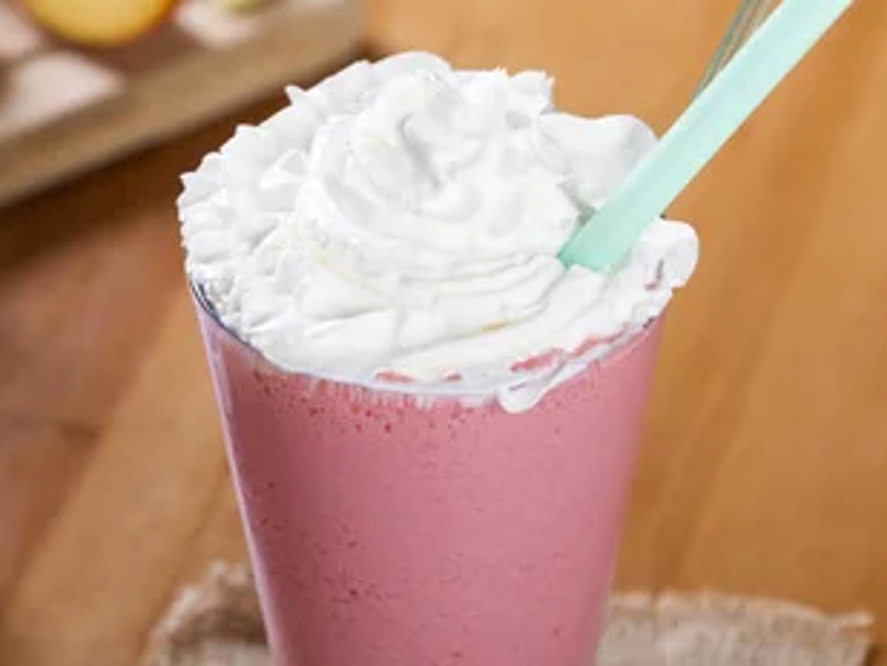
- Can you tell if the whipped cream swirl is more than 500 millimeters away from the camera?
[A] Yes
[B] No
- [A]
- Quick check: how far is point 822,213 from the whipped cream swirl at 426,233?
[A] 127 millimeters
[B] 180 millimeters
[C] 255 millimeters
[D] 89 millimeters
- [C]
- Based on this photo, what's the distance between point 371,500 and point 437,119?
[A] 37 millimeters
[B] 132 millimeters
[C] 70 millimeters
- [C]
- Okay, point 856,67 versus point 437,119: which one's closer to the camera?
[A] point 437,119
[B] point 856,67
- [A]
